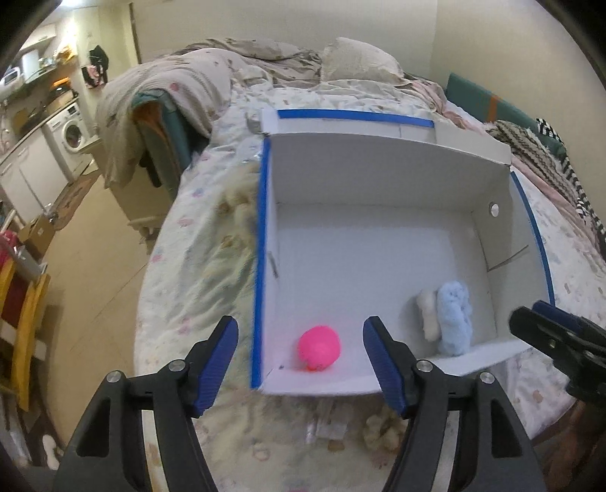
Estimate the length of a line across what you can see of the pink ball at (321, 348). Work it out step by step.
Real size: about 4.8 cm
Opposite edges: (295, 348), (341, 348)
Size in the image = 341 - 295 = 46 px
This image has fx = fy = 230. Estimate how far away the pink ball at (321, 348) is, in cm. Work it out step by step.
Distance = focal length * real size / size in the image = 230 * 4.8 / 46 = 24.0 cm
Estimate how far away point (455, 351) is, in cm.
19.9
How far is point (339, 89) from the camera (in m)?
0.764
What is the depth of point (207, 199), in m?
0.374
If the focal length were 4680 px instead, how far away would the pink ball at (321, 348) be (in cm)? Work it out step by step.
Distance = focal length * real size / size in the image = 4680 * 4.8 / 46 = 488.3 cm
